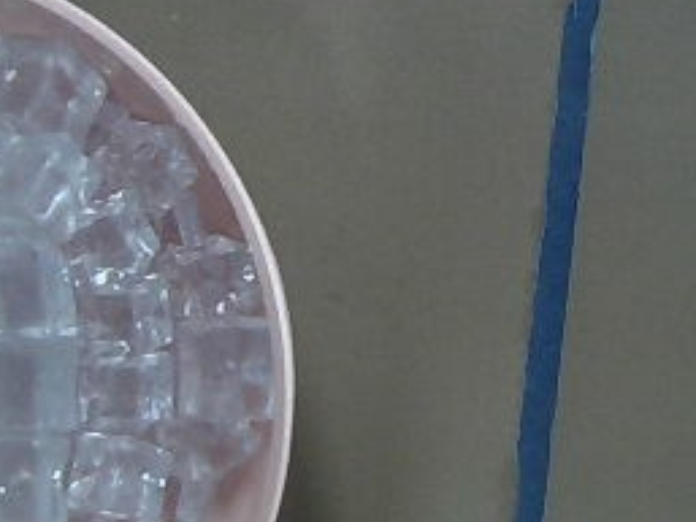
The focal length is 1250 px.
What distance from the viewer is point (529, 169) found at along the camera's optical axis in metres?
0.36

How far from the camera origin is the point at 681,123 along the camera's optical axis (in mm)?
355

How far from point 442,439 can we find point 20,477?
11.4cm

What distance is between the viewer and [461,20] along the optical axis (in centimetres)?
36.6

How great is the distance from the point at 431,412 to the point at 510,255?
0.168ft

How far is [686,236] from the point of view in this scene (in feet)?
1.17

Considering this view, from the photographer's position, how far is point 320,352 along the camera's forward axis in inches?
14.77

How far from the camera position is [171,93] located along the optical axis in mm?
280

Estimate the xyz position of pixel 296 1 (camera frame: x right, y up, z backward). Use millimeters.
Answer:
(-15, 77, -374)

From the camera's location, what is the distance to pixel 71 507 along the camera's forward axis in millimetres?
334

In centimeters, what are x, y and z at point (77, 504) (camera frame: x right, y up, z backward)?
(-6.7, -6.1, -33.4)

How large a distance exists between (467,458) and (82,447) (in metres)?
0.11

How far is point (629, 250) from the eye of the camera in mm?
359

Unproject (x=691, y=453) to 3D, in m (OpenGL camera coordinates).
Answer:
(0.099, -0.056, -0.358)

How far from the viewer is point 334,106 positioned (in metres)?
0.37

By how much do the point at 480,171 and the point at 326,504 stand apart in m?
0.11

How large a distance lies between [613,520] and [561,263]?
2.99 inches

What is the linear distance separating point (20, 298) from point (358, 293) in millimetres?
95
